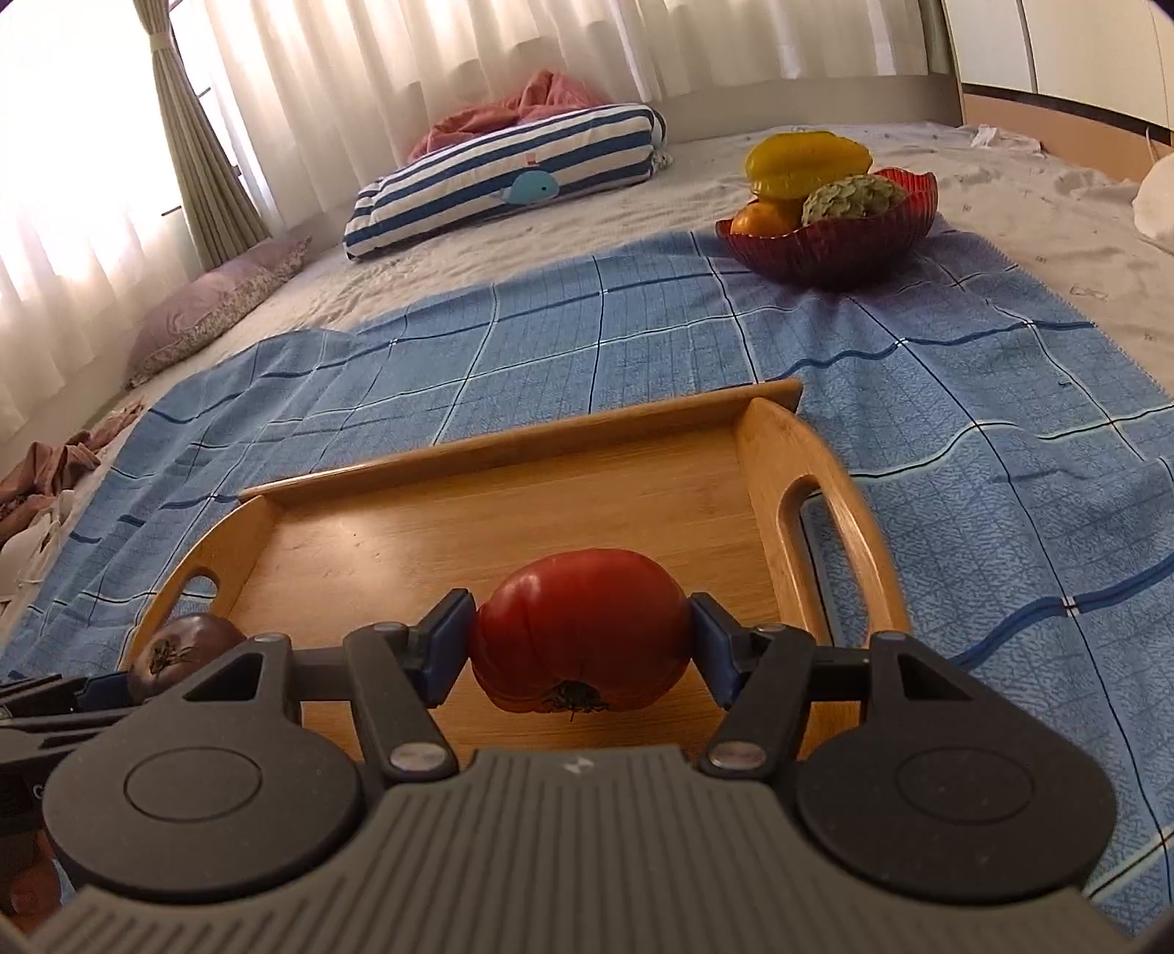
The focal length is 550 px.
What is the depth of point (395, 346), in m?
0.53
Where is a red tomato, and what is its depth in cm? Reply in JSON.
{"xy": [585, 630], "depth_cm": 11.2}
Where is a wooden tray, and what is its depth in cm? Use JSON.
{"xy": [703, 481], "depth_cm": 25.5}
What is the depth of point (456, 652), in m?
0.11
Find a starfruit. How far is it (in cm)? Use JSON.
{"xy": [789, 164], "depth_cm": 40.4}
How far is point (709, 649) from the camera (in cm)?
10.7
